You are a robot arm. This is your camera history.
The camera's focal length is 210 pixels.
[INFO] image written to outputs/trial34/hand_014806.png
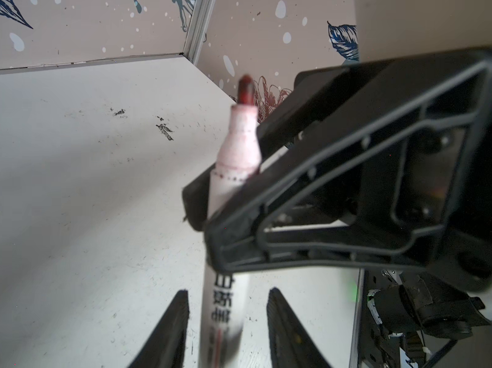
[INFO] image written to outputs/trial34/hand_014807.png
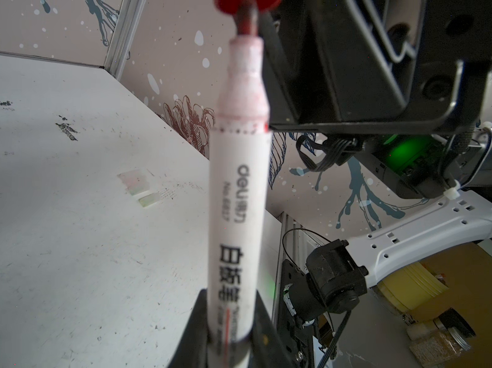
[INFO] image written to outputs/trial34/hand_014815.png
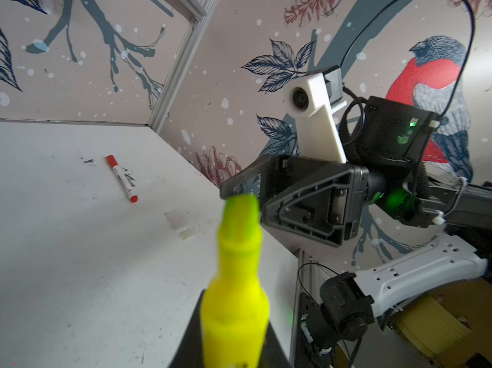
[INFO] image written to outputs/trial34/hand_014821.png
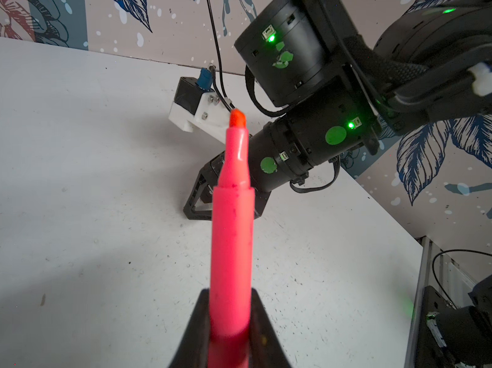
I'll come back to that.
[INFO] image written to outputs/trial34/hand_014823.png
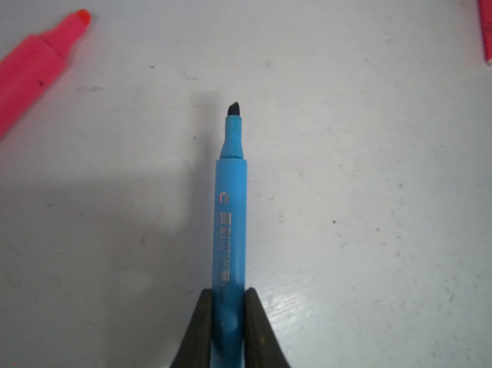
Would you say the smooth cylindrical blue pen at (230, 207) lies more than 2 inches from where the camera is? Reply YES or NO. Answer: YES
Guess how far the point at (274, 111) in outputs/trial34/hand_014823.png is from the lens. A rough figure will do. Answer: 5 inches
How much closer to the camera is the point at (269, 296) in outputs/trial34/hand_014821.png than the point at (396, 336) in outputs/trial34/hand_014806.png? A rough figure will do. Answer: 5 inches
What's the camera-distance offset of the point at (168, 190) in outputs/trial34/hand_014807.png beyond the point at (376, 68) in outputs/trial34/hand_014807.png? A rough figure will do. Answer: 14 inches
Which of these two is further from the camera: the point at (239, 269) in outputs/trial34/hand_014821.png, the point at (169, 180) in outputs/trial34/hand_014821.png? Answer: The point at (169, 180) in outputs/trial34/hand_014821.png
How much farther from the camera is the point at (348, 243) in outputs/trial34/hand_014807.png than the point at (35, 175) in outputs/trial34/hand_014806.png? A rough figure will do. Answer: 4 inches
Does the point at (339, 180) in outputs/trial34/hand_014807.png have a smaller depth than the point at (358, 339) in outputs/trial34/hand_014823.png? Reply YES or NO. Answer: NO
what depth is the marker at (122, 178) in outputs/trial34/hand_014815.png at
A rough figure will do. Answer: 18 inches
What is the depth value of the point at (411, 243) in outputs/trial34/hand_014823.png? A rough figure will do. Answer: 7 inches
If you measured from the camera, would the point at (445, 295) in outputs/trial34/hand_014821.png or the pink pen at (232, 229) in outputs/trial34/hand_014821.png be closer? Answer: The pink pen at (232, 229) in outputs/trial34/hand_014821.png
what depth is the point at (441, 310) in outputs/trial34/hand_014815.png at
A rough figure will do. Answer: 25 inches
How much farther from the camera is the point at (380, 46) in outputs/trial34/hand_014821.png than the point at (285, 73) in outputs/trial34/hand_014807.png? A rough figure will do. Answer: 4 inches
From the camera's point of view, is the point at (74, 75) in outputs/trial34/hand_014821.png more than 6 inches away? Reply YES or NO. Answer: YES
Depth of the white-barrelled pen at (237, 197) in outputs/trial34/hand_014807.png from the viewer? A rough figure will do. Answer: 2 inches
